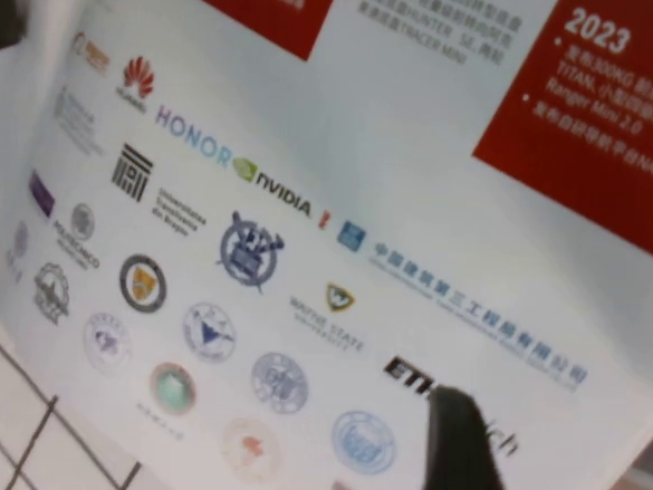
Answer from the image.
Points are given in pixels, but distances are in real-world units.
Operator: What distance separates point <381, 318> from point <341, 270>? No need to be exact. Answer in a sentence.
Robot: My estimate is 2 cm.
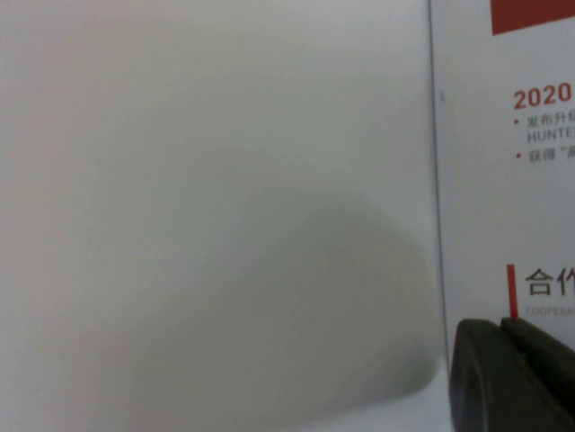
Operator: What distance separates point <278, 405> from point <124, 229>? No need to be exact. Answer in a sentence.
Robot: My estimate is 5 cm.
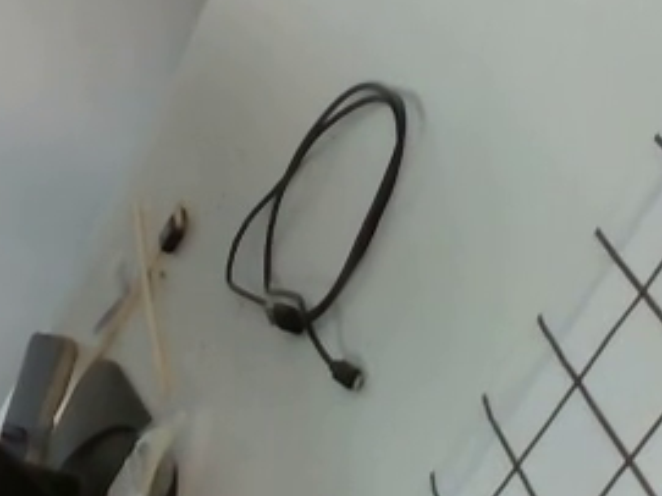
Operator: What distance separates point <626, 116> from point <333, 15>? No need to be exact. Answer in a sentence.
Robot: My estimate is 26 cm.
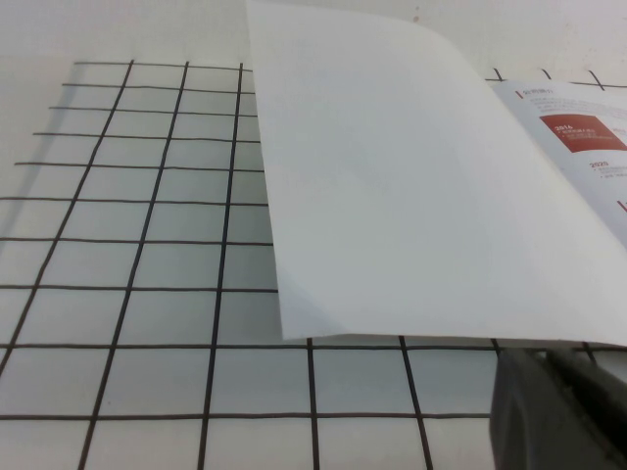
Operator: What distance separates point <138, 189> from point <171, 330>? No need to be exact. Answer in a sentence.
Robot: My estimate is 12 cm.
